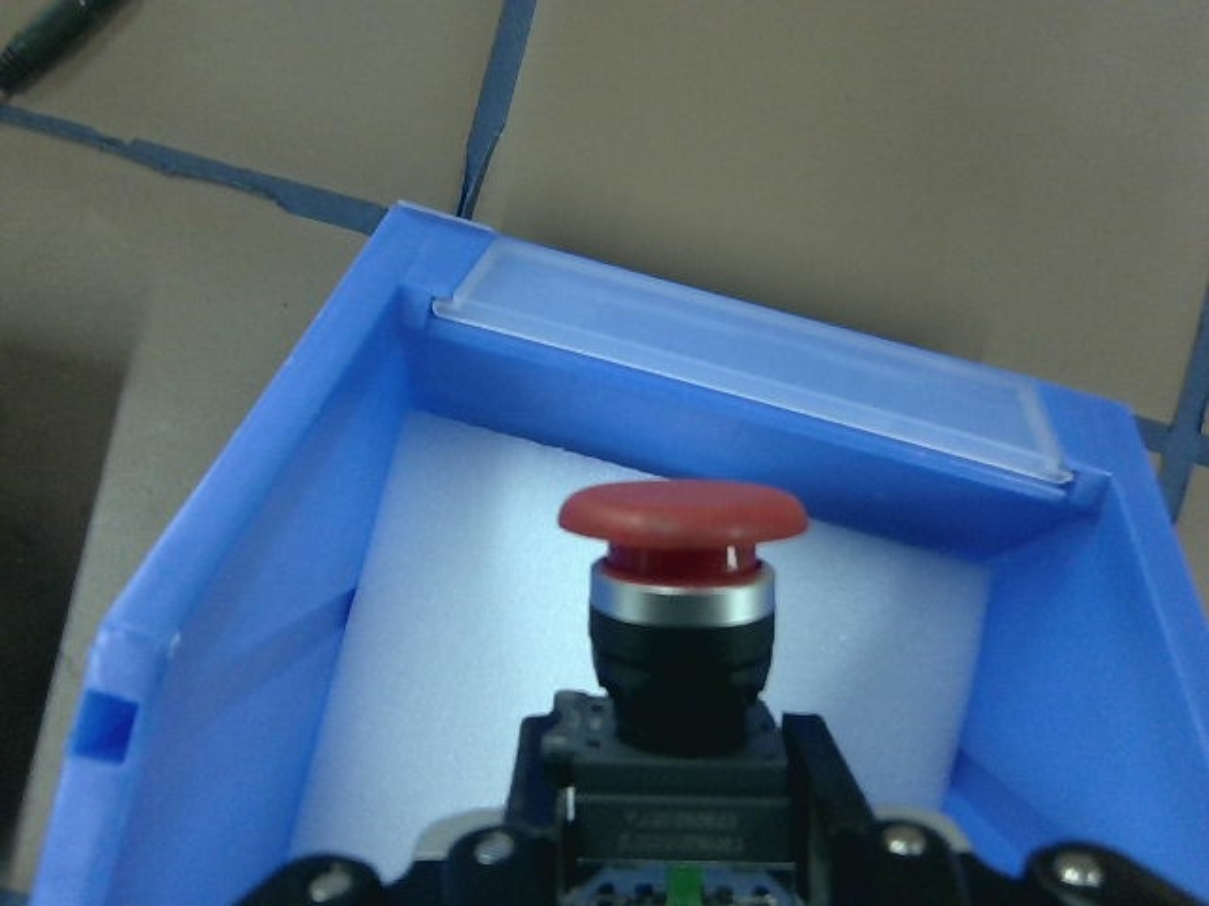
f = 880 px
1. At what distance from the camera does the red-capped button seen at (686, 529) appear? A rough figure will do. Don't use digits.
five inches
